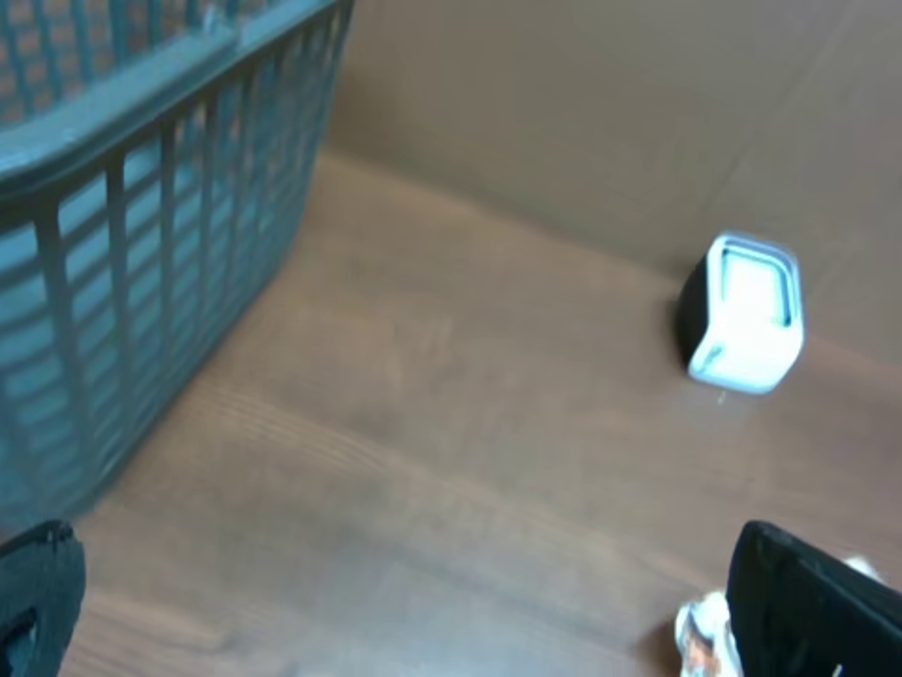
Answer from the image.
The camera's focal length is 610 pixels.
Distance from the claw tips to the basket seen at 21,224 is estimated at 168 millimetres.
